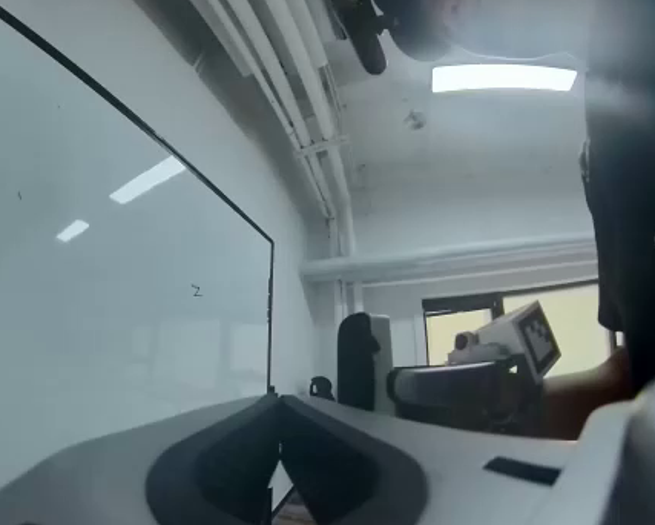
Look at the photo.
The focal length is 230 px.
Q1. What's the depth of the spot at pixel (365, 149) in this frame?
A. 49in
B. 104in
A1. B. 104in

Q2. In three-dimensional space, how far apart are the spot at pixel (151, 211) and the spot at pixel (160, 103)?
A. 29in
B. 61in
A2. A. 29in

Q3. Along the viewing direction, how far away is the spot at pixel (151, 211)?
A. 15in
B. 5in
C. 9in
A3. A. 15in

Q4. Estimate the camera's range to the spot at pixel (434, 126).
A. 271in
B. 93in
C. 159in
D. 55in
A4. B. 93in

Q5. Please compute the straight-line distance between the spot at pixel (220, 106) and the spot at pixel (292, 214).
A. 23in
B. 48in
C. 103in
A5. B. 48in

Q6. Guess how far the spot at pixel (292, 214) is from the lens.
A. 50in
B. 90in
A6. B. 90in

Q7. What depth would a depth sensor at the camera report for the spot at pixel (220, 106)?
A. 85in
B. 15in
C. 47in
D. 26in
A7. C. 47in

